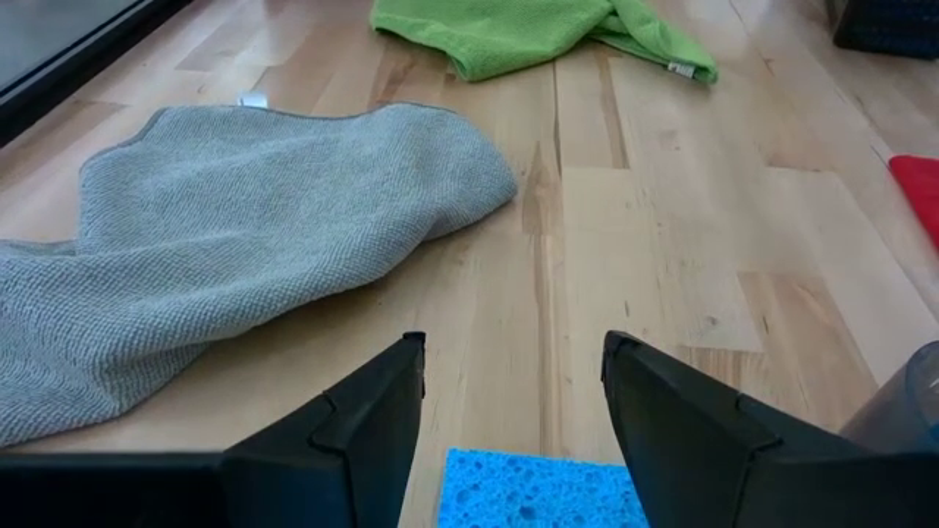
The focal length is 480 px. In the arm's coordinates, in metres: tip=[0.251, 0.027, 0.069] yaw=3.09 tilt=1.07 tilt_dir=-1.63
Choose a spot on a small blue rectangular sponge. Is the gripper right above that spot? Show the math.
Small blue rectangular sponge: pixel (543, 492)
Spot straight below the gripper: (502, 464)
Error right in the image: about 0.012 m
Error up in the image: about -0.009 m
Image right, in the arm's axes = (cos(yaw), sin(yaw)) = (cos(3.09), sin(3.09)) = (-0.999, 0.052)
Image up, in the arm's axes = (-sin(yaw), cos(yaw)) = (-0.052, -0.999)
Move = error right * image right + error up * image up = 0.012 * (-0.999, 0.052) + (-0.009) * (-0.052, -0.999) = (-0.012, 0.010) m
New position = tip + move = (0.251, 0.027) + (-0.012, 0.010) = (0.239, 0.037) m
Distance to move = sqrt((-0.012)^2 + 0.010^2) = 0.016 m
Lined up (within 0.02 m)? 0.016 < 0.02, so yes
